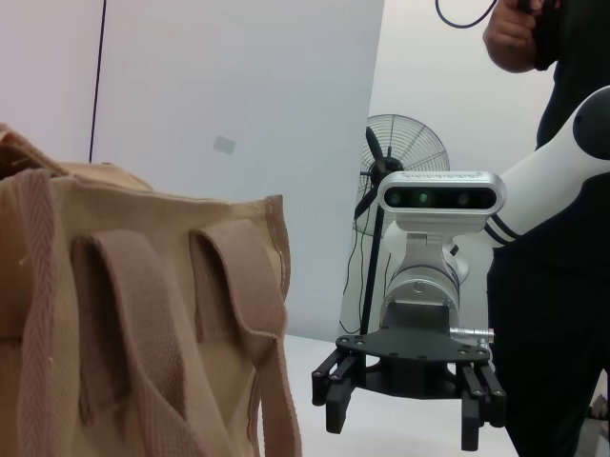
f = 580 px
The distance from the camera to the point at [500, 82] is 253.6 cm.
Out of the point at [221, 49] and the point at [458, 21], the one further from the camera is the point at [458, 21].
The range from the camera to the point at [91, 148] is 89.3 cm.
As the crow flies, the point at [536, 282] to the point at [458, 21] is 193.2 cm.
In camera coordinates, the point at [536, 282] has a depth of 88.1 cm.
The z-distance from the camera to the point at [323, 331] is 90.2 cm.
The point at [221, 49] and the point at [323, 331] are 45.1 cm apart.
